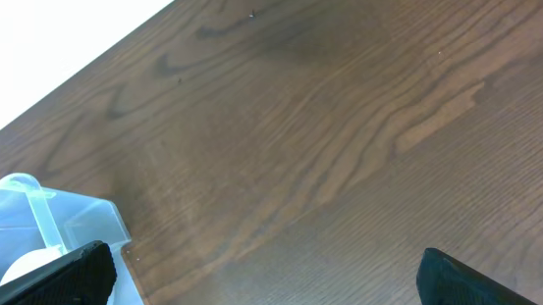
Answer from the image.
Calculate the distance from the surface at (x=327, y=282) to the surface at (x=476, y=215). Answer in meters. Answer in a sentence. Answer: The surface at (x=327, y=282) and the surface at (x=476, y=215) sit about 0.172m from each other.
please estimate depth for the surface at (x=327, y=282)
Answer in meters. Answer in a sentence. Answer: Looking through the camera, the surface at (x=327, y=282) is about 0.350m away.
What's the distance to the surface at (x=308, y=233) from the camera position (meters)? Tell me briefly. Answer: The surface at (x=308, y=233) lies at roughly 0.363m from the camera.
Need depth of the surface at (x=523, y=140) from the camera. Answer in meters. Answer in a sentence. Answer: The camera sees the surface at (x=523, y=140) at a depth of 0.341m.
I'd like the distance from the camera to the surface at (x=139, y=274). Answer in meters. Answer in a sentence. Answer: Relative to the camera, the surface at (x=139, y=274) sits at a depth of 0.390m.
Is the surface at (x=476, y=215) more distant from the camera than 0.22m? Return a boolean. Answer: True
